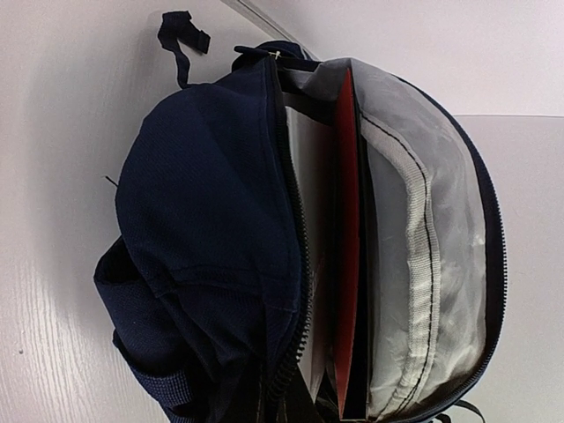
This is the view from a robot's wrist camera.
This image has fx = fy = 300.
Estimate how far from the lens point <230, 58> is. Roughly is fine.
33 cm

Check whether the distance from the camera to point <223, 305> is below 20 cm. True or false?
true

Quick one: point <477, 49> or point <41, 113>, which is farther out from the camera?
point <477, 49>

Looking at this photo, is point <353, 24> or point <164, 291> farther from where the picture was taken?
point <353, 24>

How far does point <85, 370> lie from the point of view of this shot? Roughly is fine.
20 cm

